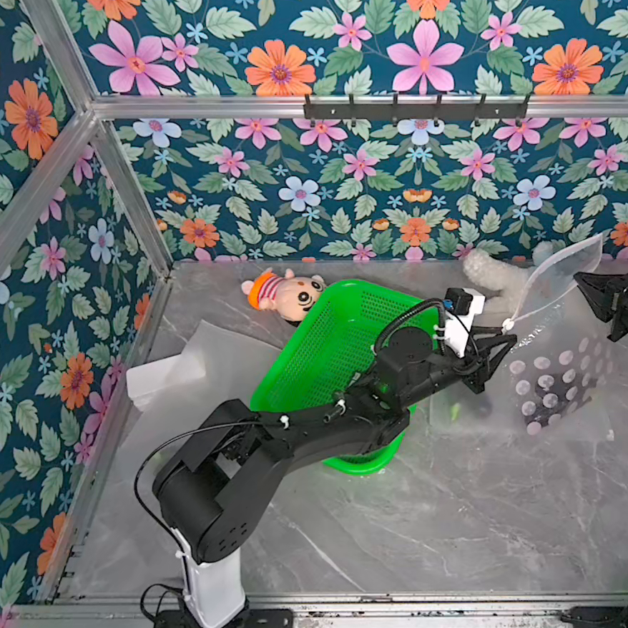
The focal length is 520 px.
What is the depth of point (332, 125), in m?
0.999
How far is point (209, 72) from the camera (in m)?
0.908
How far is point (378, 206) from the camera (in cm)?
114.6
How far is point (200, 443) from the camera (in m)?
0.508
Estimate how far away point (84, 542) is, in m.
0.856
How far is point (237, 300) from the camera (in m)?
1.146
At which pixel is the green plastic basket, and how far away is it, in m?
(331, 342), 1.060 m
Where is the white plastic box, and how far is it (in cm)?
(142, 382), 96.9 cm
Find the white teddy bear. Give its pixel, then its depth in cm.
(491, 277), 106.9 cm
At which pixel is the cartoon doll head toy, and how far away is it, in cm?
(295, 298), 105.7 cm
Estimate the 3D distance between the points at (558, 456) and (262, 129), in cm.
81.6
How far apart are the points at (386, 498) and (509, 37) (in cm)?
79.9
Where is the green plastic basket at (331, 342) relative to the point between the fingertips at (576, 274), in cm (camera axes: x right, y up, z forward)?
-39.9, -11.8, 26.7
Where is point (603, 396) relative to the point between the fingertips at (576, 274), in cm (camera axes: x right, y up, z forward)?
11.5, -21.4, 17.9
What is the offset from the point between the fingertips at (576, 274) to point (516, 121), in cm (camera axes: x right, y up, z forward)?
-5.5, 28.6, 14.9
